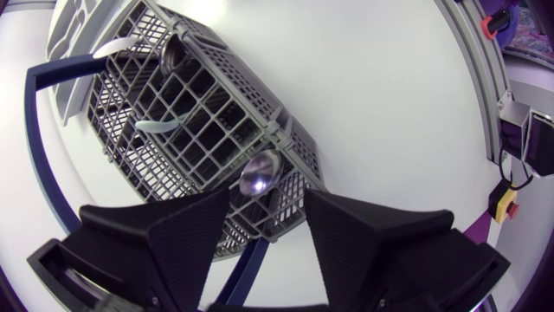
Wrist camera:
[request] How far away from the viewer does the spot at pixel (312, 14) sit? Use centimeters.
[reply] Approximately 19.1 cm.
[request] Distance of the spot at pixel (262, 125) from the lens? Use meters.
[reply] Approximately 0.118 m.
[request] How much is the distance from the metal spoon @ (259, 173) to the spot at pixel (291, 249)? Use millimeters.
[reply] Approximately 253 mm.
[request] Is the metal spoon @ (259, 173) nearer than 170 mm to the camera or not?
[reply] Yes.
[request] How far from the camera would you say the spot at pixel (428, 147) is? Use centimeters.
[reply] Approximately 21.1 cm.
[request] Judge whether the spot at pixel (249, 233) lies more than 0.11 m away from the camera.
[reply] Yes.
